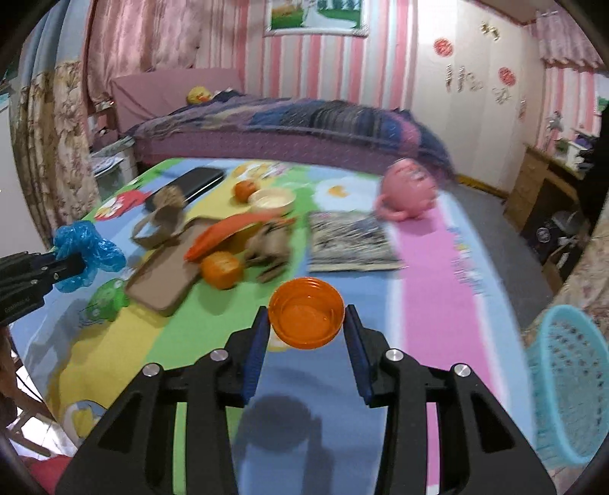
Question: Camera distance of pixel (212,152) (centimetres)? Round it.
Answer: 118 cm

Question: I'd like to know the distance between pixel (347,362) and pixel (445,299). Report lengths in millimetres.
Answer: 127 mm

